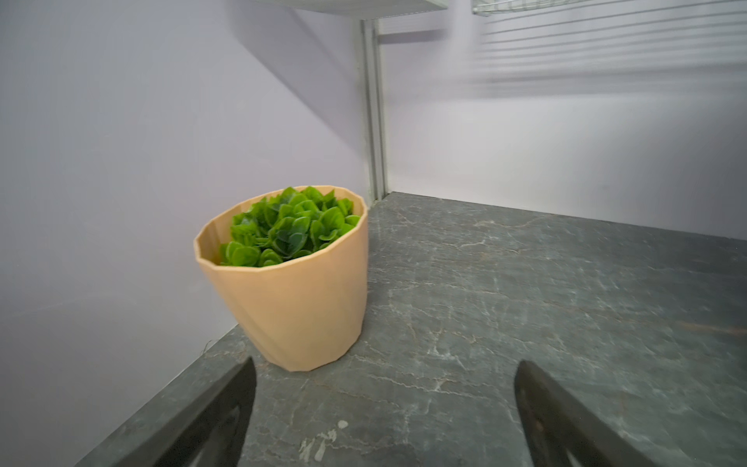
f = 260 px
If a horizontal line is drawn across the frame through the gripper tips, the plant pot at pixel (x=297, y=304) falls above it.
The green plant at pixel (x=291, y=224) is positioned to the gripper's left.
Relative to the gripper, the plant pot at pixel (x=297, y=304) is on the left.
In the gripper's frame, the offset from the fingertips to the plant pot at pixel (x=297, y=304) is 5.6 cm to the left, 3.9 cm down and 8.3 cm forward.
